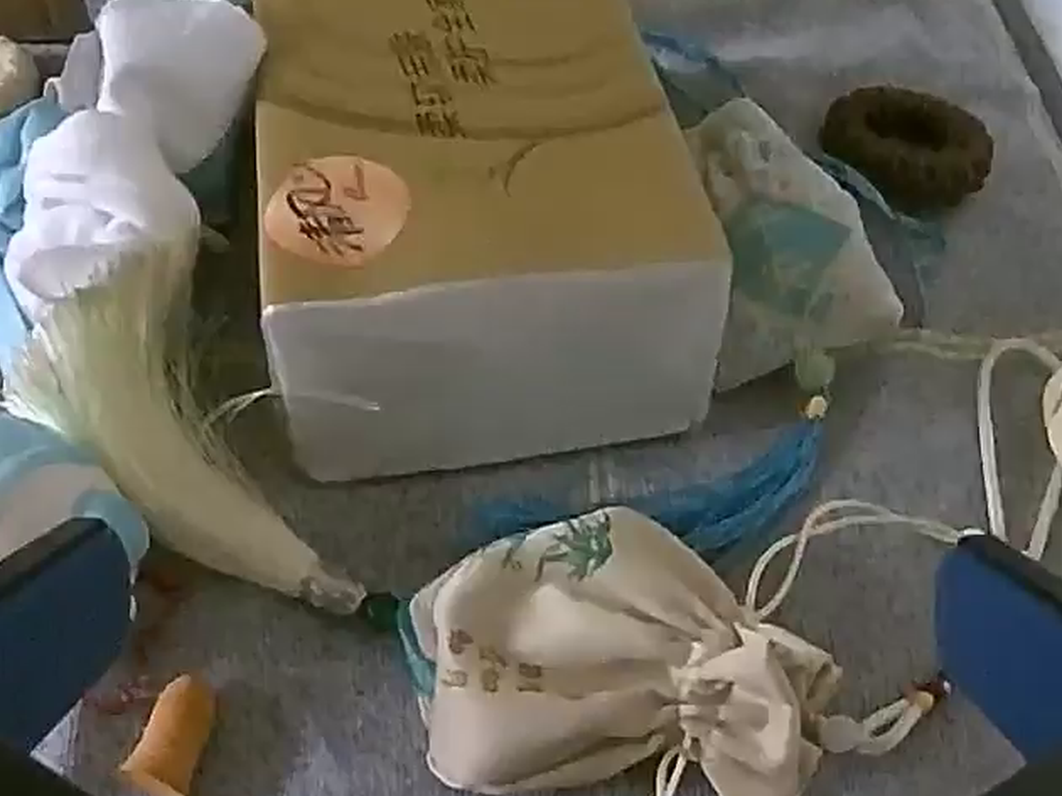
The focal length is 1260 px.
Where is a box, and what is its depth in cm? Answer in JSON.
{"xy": [491, 236], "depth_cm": 25.4}
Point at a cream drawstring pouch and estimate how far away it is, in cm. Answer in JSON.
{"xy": [584, 648], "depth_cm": 22.3}
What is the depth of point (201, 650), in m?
0.250
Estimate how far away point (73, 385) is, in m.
0.252
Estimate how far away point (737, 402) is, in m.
0.299
